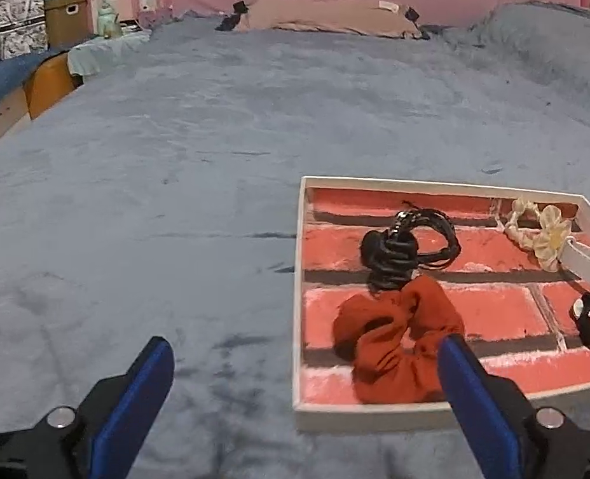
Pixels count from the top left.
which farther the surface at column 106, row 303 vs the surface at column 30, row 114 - The surface at column 30, row 114.
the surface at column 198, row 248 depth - 0.337 metres.
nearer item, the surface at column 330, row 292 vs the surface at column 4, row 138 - The surface at column 330, row 292.
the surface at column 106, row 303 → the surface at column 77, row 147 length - 0.337 metres.
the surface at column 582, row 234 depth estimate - 0.360 metres.
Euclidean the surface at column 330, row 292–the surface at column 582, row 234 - 0.309 metres.
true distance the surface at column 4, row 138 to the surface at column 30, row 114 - 0.232 metres.
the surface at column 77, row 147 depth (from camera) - 0.501 metres.
